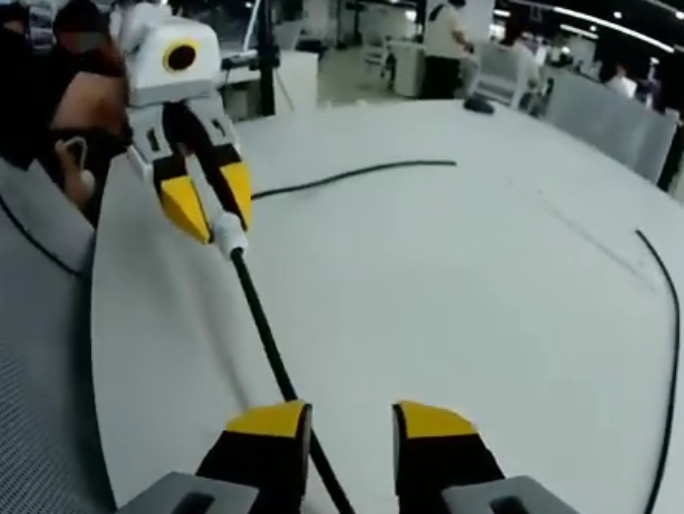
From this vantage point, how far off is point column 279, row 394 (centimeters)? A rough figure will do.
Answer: 20 centimeters
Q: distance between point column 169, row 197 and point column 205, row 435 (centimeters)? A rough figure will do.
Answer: 15 centimeters
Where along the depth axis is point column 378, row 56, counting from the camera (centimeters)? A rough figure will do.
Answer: 398 centimeters
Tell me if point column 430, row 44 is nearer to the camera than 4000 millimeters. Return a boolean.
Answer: true
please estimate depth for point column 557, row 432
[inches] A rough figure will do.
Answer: 7 inches
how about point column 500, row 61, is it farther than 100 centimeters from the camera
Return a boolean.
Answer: true
